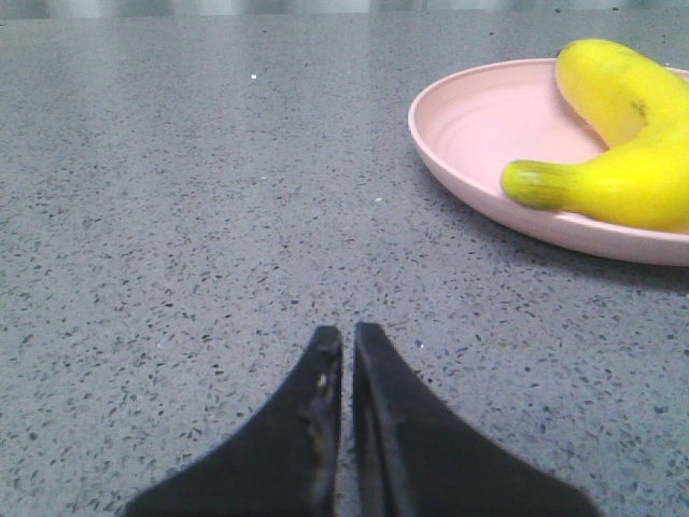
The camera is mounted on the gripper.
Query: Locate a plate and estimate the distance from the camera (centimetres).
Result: (484,125), 31.6 cm
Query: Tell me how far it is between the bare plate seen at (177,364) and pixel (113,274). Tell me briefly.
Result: I don't see the bare plate anywhere in the frame.
